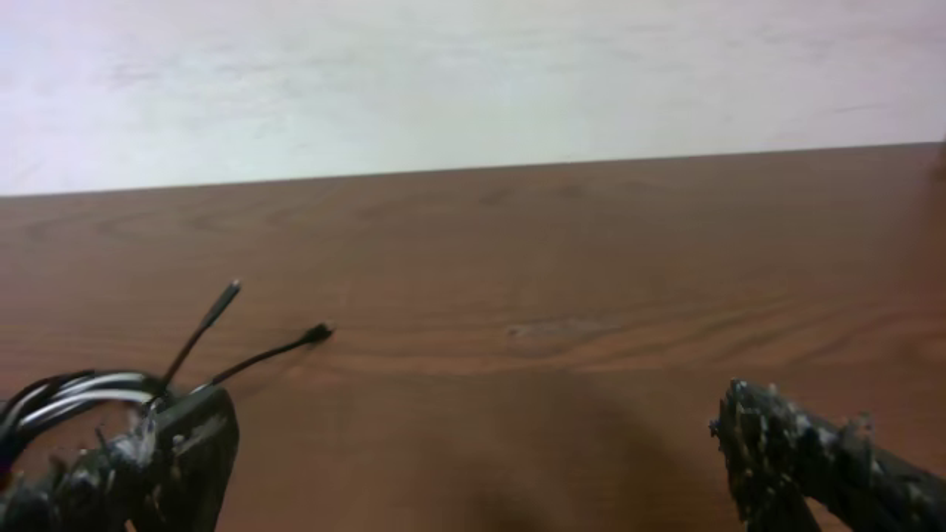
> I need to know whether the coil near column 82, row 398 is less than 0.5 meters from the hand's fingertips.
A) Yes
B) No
A
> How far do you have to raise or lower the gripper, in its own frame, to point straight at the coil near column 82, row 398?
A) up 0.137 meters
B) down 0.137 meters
B
